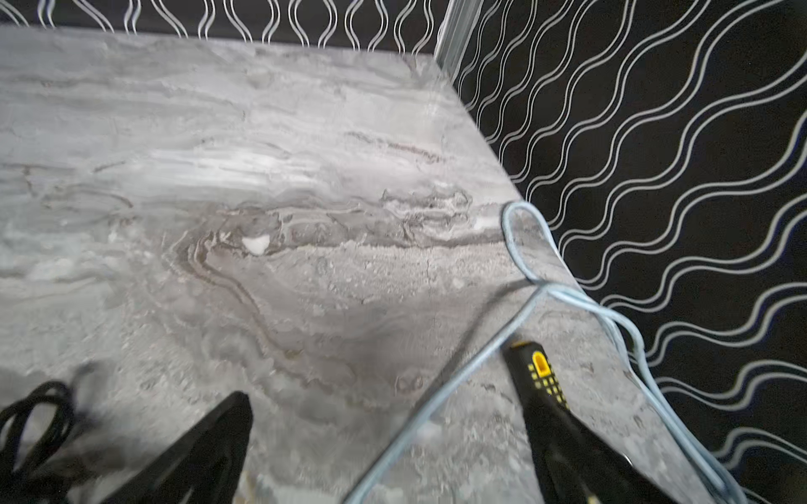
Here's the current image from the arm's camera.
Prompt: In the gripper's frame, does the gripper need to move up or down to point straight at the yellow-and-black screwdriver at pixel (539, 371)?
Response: Down.

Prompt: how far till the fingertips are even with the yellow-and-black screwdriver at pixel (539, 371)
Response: Roughly 86 mm.

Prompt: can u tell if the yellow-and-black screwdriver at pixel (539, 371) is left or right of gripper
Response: Right.

